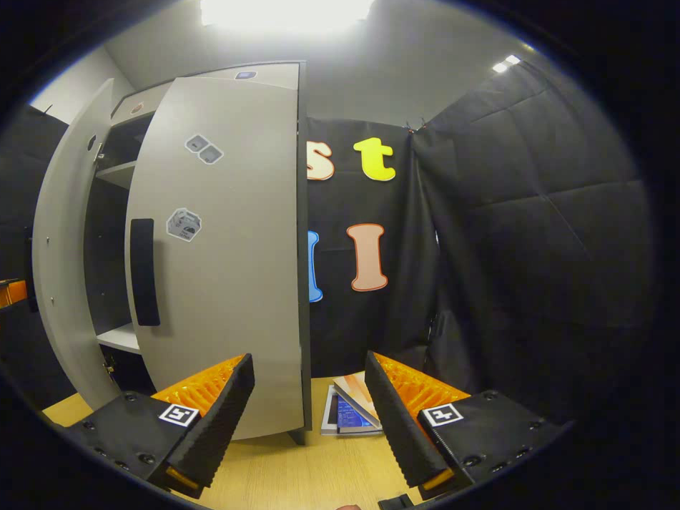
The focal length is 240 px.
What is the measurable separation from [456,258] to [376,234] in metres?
0.362

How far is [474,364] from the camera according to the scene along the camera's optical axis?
696 millimetres

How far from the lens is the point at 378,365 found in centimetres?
12.2

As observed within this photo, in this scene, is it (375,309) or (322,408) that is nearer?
(322,408)

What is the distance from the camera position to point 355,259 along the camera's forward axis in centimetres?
97.1

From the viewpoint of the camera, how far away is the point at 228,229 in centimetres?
29.1

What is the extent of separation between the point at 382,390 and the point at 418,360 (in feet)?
3.305

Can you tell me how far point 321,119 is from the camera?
37.19 inches

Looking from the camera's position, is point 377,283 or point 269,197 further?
point 377,283

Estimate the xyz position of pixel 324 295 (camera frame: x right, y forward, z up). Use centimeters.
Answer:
(-6.0, 94.0, -18.9)

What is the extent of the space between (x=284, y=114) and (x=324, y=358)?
101.8 centimetres

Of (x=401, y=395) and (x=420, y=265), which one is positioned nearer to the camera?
(x=401, y=395)

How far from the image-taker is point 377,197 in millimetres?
996

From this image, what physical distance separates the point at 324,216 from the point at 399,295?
1.660ft

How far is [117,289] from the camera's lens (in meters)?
0.368

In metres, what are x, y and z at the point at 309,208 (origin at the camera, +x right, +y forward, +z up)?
(-0.121, 0.924, 0.218)

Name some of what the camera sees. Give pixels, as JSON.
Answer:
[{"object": "white shelf", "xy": [118, 338]}]

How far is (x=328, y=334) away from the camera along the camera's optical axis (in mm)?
941
